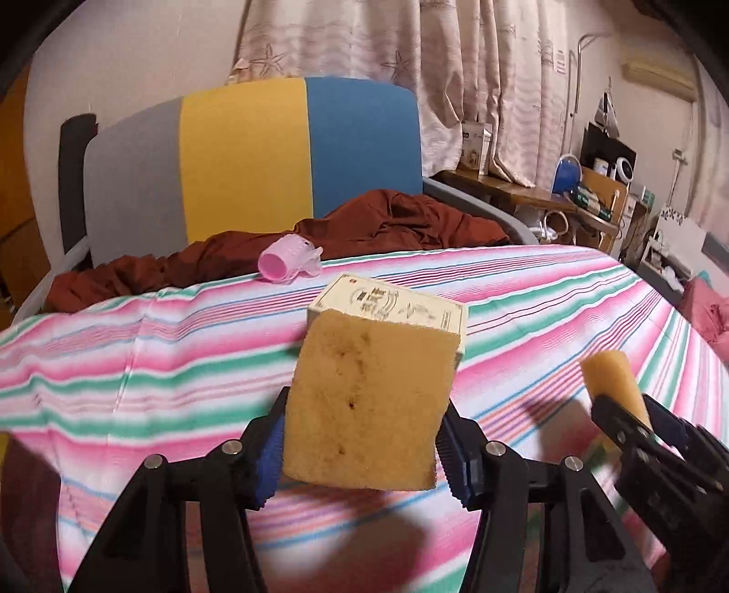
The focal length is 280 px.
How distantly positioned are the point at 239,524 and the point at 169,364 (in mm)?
195

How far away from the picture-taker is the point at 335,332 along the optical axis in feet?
0.359

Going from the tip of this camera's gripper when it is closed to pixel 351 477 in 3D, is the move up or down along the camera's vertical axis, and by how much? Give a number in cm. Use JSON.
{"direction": "down", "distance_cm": 1.8}

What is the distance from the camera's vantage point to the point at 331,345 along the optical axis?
4.17 inches

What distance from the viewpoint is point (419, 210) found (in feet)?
1.755

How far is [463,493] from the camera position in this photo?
65 mm

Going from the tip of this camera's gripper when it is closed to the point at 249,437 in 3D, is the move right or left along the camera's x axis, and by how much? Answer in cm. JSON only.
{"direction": "left", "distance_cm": 3.5}

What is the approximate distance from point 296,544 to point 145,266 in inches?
16.18

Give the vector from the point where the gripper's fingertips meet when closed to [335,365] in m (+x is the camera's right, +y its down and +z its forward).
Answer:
(-0.009, -0.018, -0.029)

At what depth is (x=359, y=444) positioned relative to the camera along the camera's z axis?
86 millimetres

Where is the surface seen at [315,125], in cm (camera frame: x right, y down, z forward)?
(-13.5, -55.4, 65.7)

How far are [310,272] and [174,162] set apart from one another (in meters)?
0.665

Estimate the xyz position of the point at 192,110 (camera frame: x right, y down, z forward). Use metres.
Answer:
(-0.480, -0.591, 0.518)

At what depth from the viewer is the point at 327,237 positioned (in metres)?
0.435

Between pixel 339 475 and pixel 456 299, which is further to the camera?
pixel 456 299

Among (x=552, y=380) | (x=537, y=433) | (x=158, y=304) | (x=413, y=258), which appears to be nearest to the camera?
(x=537, y=433)

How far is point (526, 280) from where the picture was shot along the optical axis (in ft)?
1.057

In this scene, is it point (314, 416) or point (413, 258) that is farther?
point (413, 258)

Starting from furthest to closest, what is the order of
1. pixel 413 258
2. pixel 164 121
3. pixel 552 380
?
pixel 164 121 > pixel 413 258 > pixel 552 380

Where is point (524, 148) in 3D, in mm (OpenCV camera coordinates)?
(803, -841, 1020)

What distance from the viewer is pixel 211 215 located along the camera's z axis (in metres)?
0.666

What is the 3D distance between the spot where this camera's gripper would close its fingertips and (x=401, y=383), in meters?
0.039

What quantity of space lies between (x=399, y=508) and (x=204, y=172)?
2.728 ft

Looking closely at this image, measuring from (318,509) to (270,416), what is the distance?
0.069 metres

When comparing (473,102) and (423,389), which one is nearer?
(423,389)

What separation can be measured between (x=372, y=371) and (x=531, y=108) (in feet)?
4.955

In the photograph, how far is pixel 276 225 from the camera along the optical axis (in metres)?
0.750
